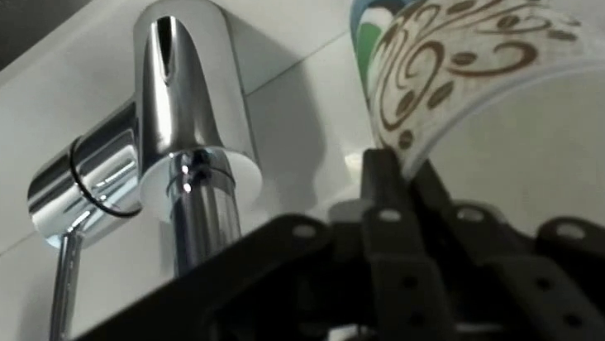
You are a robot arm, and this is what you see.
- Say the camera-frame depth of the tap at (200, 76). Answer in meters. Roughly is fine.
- 0.28 m.
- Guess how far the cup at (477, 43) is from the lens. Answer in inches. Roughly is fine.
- Somewhere near 6 in.
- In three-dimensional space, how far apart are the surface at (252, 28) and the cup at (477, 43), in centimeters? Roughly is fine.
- Straight line: 19 cm.
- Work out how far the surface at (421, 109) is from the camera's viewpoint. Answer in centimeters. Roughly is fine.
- 16 cm.
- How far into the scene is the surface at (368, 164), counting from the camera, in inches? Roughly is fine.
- 6 in.
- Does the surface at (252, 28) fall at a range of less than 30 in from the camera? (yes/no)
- Yes
